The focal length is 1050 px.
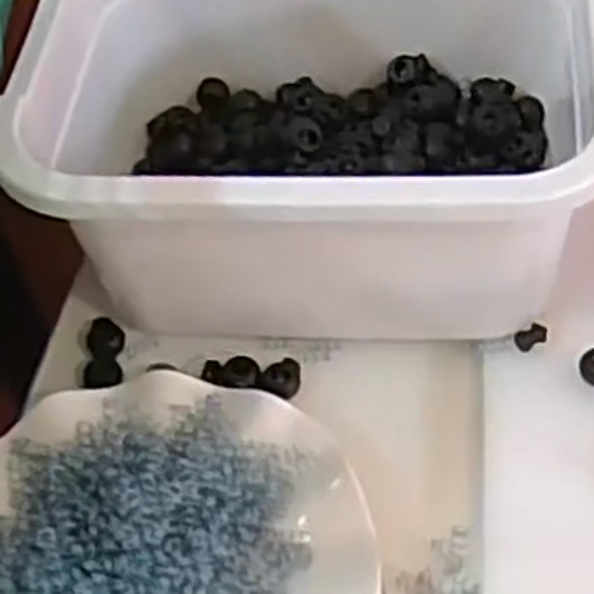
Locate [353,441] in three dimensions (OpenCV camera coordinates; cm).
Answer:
(2.6, 6.5, 47.1)

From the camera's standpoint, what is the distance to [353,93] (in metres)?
0.56

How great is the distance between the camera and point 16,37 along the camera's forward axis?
469 millimetres

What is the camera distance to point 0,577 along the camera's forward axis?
1.371 ft

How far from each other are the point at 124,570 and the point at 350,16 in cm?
29.3

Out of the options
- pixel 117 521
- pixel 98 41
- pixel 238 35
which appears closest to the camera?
pixel 117 521

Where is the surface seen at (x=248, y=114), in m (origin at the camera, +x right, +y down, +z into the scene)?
(-0.025, -0.096, 0.561)

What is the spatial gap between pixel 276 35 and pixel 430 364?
18.9 cm

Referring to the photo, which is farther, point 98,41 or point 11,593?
point 98,41

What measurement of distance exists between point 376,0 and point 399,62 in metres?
0.03

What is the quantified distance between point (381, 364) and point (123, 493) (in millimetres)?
140

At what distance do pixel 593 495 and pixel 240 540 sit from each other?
0.15 metres

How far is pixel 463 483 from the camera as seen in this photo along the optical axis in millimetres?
452

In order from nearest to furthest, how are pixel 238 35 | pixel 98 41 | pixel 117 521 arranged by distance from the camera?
pixel 117 521, pixel 98 41, pixel 238 35

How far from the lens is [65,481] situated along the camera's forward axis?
0.43m

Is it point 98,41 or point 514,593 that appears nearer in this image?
point 514,593

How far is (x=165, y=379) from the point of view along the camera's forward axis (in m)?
0.47

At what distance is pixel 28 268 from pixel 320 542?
0.35 m

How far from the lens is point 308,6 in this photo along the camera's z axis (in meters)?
0.53

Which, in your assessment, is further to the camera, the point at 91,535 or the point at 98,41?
the point at 98,41

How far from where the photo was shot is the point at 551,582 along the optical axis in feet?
1.36

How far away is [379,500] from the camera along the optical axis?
453mm

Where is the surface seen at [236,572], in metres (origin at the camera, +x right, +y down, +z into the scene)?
(-0.024, 0.109, 0.416)
